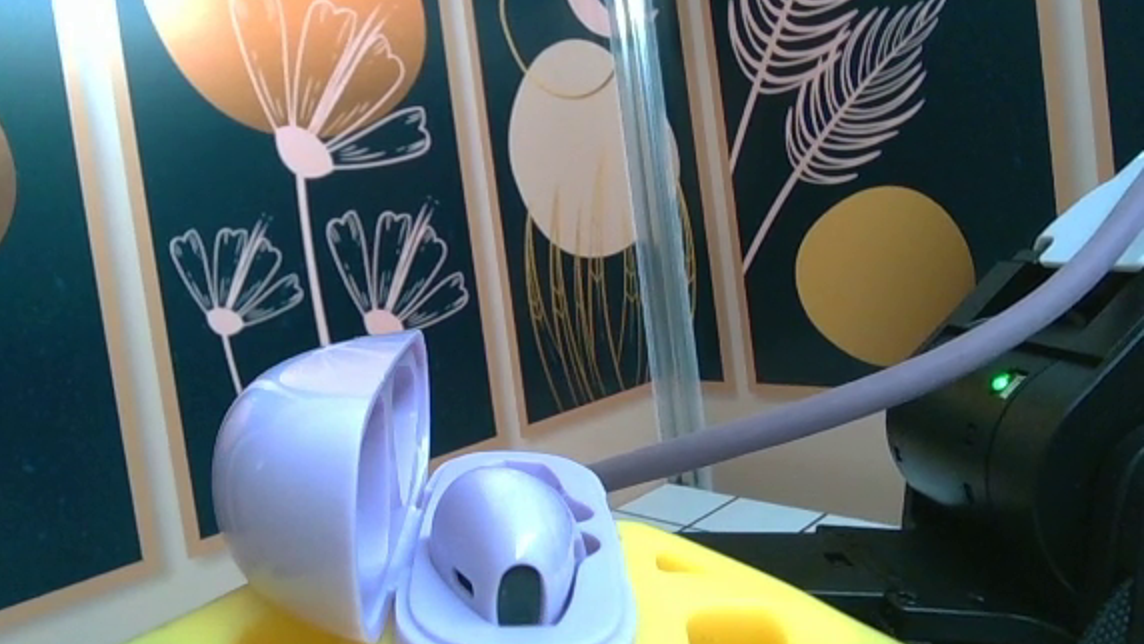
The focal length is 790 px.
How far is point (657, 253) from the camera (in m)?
0.960
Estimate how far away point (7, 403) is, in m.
0.533
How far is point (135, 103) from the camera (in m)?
0.594
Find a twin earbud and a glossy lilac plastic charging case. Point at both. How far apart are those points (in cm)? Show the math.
Twin earbud: at (507, 543), depth ~ 6.4 cm
Glossy lilac plastic charging case: at (329, 499), depth ~ 6.1 cm
Gap in the image plane ~ 1.4 cm
Depth gap = 6.4 - 6.1 = 0.3 cm
Distance = sqrt(gap in the image plane**2 + depth gap**2) = sqrt(1.4**2 + 0.3**2) = 1.4 cm
